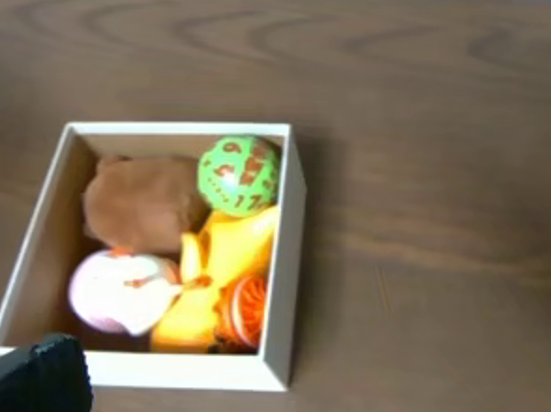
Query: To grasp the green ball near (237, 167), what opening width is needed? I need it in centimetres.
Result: about 6.2 centimetres
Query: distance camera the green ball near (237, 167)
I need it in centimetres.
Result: about 46.0 centimetres
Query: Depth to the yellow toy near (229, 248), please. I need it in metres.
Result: about 0.470 metres
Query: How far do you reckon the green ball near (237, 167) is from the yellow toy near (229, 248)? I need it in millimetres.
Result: about 64 millimetres
